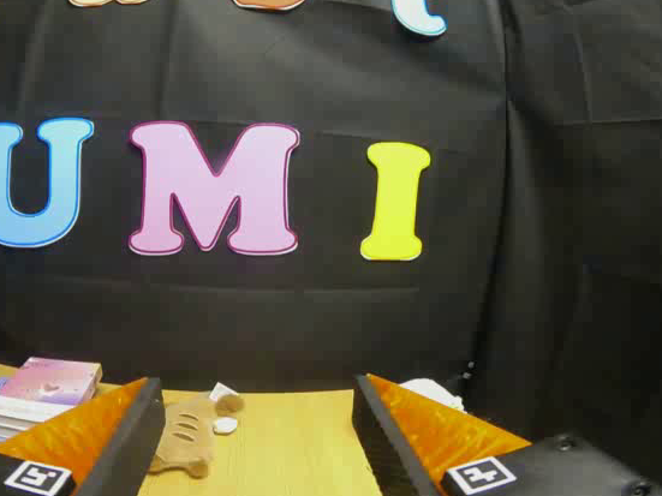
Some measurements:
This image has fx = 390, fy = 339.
[request] What distance separates the wooden table at <268, 483> from the camera? I need it in cm.
[reply] 48.4
[request] How much larger is the depth of the surface at <353, 87> than that of the tan plush toy at <192, 435>? I need it in cm.
[reply] 31.7
[request] the depth at the surface at <176, 357>? I need it in cm.
[reply] 81.7
[request] The wooden table at <268, 483> to the tan plush toy at <192, 435>, how far? I need it in cm.
[reply] 14.5
[request] In this picture, how far from the camera is the surface at <507, 322>? I need it in cm.
[reply] 99.9
